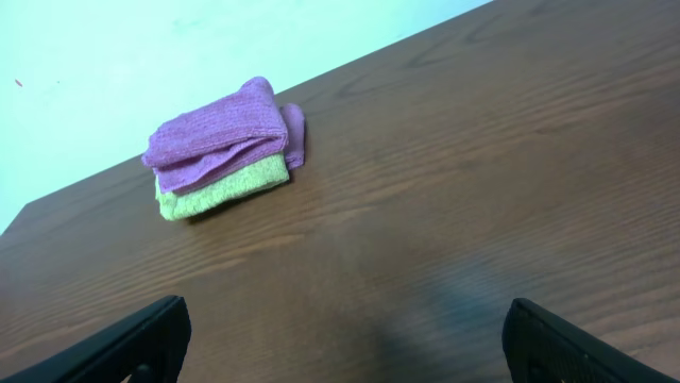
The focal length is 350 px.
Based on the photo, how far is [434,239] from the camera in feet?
0.913

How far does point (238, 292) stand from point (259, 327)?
4.7cm

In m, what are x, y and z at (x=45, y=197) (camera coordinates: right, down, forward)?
(-0.552, 0.010, 0.632)

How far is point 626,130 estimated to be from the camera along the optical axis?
0.290 meters

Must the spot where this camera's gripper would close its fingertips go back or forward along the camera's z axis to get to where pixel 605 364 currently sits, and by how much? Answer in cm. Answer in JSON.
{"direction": "back", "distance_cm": 3.5}

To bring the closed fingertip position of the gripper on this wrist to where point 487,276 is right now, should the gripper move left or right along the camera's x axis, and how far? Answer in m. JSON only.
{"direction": "right", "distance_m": 0.102}

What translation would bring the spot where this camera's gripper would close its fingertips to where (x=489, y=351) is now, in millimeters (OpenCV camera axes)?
(89, 63, 112)

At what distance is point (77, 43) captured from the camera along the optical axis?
50.5 cm

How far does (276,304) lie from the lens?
0.284 metres

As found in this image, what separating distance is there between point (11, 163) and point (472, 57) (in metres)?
0.765

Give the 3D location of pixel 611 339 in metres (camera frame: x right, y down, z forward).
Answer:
(0.150, 0.083, 0.191)

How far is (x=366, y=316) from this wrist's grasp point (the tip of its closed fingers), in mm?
167

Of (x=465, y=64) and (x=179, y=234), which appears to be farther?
(x=465, y=64)

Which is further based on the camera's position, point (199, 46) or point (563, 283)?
point (199, 46)

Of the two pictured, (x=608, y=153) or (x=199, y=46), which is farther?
(x=199, y=46)

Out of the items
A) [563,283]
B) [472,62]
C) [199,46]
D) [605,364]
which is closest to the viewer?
[605,364]

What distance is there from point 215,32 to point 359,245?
1.420 ft

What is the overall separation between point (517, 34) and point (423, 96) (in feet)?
0.553

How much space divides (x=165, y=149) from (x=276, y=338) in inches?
8.88

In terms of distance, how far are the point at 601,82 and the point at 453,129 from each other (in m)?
0.150

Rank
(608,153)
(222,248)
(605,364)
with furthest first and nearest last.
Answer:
(222,248) → (608,153) → (605,364)

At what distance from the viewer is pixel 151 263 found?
380 mm

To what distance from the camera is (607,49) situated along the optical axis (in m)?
0.379

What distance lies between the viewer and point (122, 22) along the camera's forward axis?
502 mm

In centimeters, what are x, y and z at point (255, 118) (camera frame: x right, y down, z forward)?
(-9.3, -7.8, 36.5)

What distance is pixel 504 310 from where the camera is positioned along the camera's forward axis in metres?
0.221

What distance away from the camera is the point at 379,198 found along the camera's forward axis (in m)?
0.332
